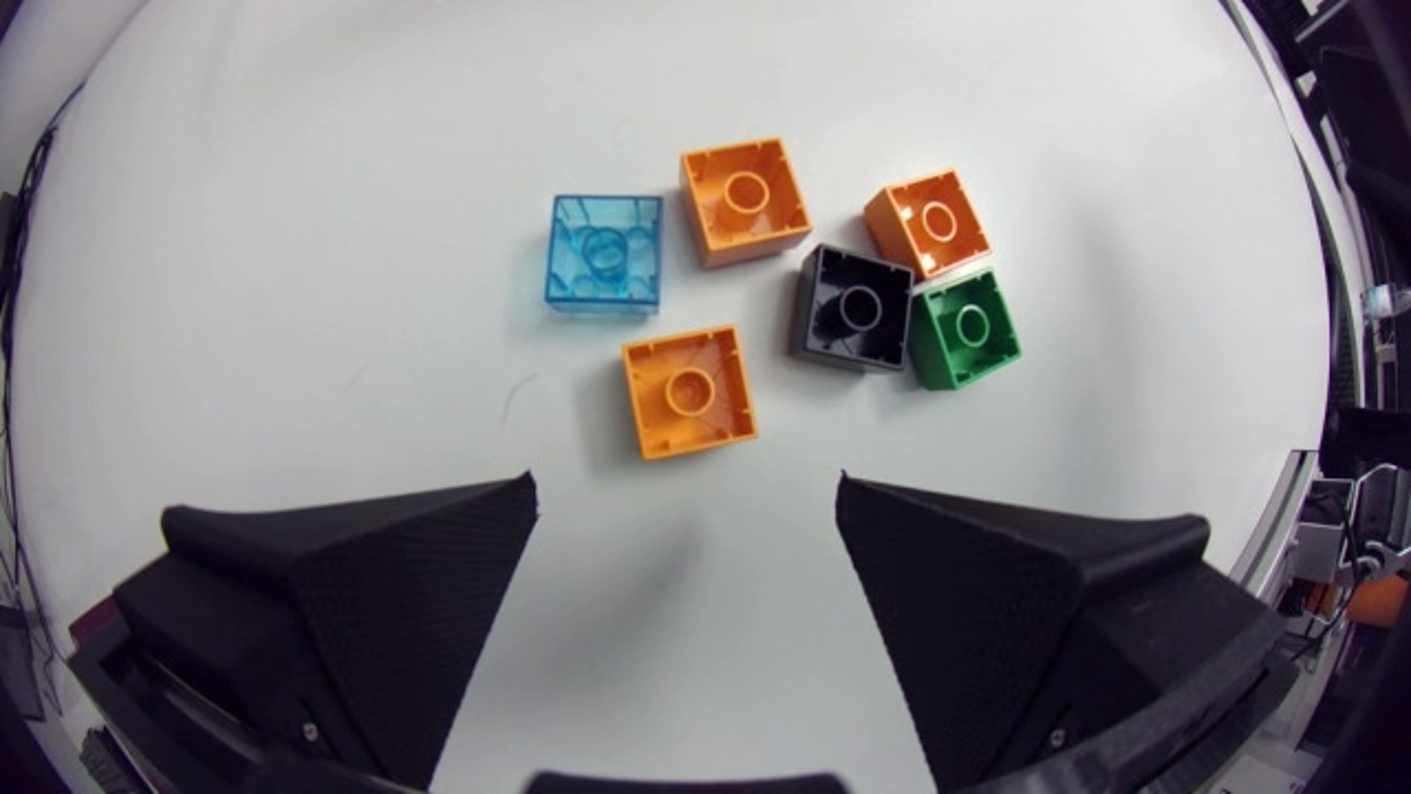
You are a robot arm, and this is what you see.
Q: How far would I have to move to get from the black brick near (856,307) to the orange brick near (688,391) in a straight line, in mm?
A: 57 mm
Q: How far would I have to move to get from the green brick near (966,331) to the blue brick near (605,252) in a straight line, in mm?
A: 118 mm
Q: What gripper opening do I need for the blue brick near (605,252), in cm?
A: 3.2 cm
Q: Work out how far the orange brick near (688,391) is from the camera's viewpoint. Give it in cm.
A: 13.8 cm
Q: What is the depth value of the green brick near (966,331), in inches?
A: 5.8 in
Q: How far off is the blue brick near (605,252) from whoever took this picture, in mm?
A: 137 mm
